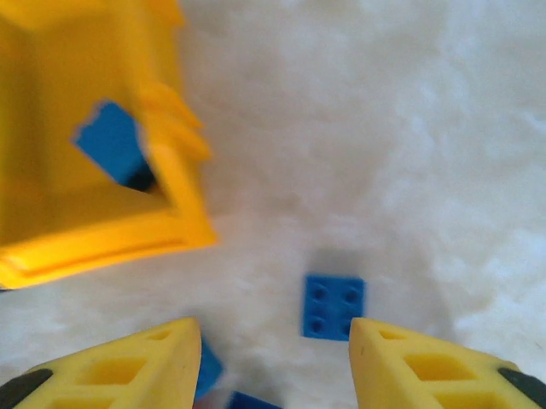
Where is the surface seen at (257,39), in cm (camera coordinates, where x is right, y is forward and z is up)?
(-1.0, 20.9, 10.6)

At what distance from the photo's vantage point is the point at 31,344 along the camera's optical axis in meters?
0.209

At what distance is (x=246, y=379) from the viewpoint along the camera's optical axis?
192 millimetres

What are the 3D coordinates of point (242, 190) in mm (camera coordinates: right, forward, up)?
(-18, 202, 11)

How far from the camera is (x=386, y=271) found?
18.9cm

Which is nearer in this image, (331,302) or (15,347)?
(331,302)

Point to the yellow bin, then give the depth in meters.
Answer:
(112,239), 0.167 meters

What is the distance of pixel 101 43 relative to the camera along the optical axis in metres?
0.218

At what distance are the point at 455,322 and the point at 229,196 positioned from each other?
14.6 cm

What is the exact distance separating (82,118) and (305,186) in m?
0.150

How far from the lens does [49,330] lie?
0.208m

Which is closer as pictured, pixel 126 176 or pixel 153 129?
pixel 153 129

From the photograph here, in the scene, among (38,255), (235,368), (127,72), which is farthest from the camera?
(127,72)

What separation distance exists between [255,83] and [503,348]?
20.6 cm

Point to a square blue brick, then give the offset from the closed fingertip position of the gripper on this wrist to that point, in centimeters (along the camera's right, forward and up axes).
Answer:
(333, 305), offset (3.0, 7.6, -1.4)

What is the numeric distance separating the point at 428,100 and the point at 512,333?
5.37 inches

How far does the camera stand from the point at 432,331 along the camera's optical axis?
18.3cm

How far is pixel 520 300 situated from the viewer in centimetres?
17.9

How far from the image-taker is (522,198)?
184 mm
